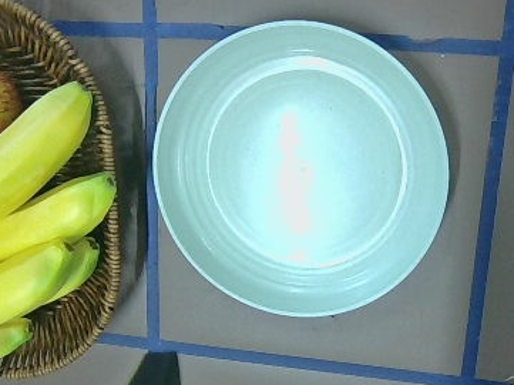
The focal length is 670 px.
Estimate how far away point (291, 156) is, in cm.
45.0
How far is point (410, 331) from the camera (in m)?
0.48
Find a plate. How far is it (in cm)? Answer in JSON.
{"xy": [302, 171], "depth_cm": 45.1}
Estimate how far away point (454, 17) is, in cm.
41.9
